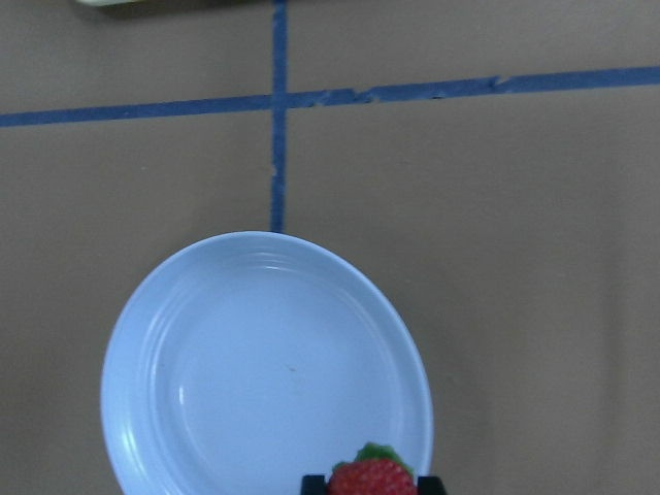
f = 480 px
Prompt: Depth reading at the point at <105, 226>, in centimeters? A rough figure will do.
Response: Roughly 33 centimetres

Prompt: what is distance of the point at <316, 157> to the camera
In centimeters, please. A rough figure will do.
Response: Roughly 30 centimetres

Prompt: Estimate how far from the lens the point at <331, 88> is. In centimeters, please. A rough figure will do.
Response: Roughly 29 centimetres

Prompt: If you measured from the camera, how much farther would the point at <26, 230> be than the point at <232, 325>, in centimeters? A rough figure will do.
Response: Roughly 5 centimetres

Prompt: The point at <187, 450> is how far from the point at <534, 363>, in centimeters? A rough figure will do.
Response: Roughly 22 centimetres

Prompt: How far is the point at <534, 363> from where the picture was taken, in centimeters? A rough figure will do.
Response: Roughly 26 centimetres

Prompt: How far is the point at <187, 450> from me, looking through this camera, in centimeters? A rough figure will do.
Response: Roughly 31 centimetres

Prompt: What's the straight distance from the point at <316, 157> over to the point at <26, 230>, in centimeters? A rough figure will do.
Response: Roughly 23 centimetres

